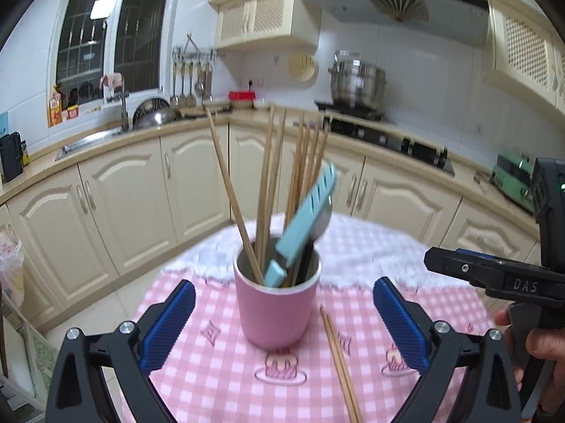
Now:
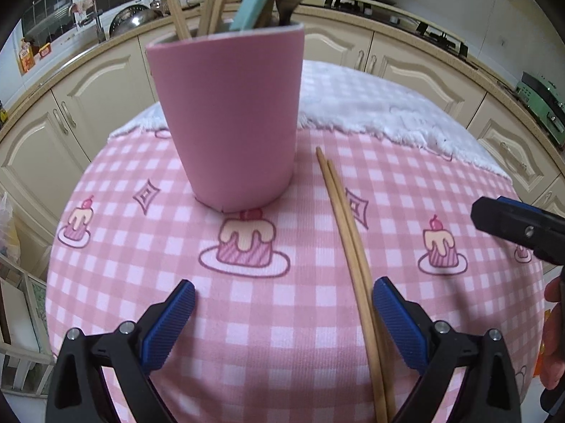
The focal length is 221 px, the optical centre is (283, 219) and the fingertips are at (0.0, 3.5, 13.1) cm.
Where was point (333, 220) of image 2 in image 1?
[330, 352]
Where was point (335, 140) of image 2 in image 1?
[332, 297]
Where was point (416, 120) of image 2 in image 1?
[392, 265]
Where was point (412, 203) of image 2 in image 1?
[380, 335]
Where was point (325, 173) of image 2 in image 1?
[325, 324]
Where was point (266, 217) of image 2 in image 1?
[292, 352]
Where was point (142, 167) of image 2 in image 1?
[202, 310]
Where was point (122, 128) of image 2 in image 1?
[174, 265]
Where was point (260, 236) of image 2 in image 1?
[289, 363]
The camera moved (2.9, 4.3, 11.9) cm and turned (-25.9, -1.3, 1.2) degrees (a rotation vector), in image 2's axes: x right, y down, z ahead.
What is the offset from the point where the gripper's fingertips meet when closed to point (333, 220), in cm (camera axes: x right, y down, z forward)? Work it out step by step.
Same point in image 1: (330, 352)
Lens distortion: too large to triangulate
Depth ≈ 14.6 cm
Right of the camera = (x - centre x) * depth / focal length = (333 - 283) * 14.6 / 221 = 3.3 cm
Down from the camera = (y - centre y) * depth / focal length = (220 - 219) * 14.6 / 221 = 0.1 cm
From the fingertips = (right, down, depth) - fingertips = (3.3, 0.1, 14.6) - (0.0, 3.5, 13.1) = (3.3, -3.4, 1.5) cm
Between the fingers? no
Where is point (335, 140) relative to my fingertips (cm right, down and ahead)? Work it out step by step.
Same point in image 1: (332, 297)
Lens distortion: too large to triangulate
Depth ≈ 19.1 cm
Right of the camera ≈ 4.8 cm
Down from the camera ≈ -7.3 cm
From the fingertips = (right, down, depth) - fingertips = (4.8, -7.3, 19.1) - (0.0, 3.5, 13.1) = (4.8, -10.8, 6.0) cm
Between the fingers? no
